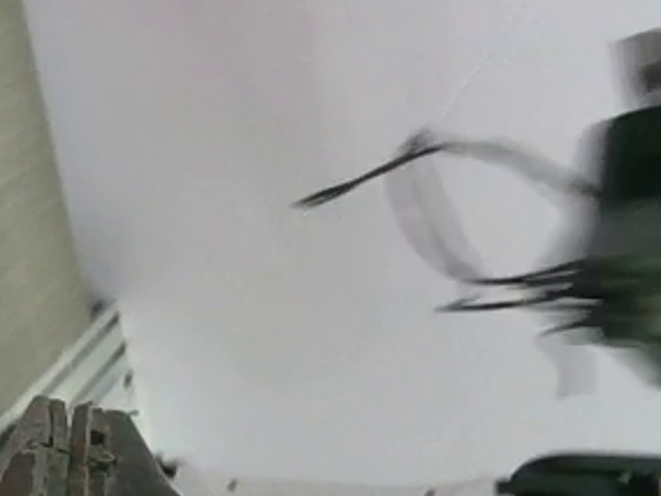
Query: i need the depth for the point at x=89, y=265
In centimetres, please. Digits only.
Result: 89.7
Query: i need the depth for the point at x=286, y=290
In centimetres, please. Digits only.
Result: 87.6
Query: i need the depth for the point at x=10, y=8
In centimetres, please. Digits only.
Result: 75.6
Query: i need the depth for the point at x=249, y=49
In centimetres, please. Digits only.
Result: 81.6
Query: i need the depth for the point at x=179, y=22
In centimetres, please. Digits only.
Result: 81.5
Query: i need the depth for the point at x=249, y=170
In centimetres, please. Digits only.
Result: 84.7
